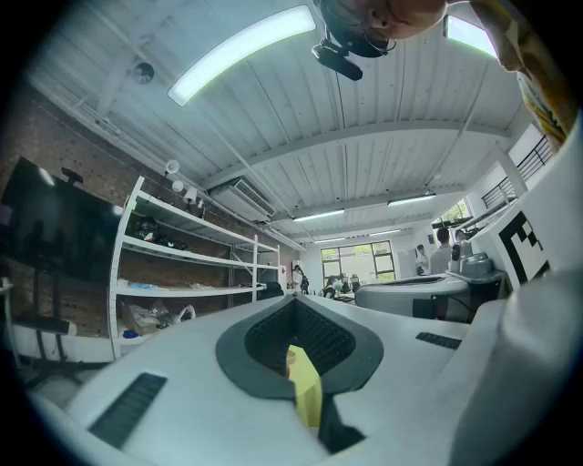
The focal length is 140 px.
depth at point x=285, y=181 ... 8 feet
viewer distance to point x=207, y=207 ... 8 feet
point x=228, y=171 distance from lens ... 6 feet
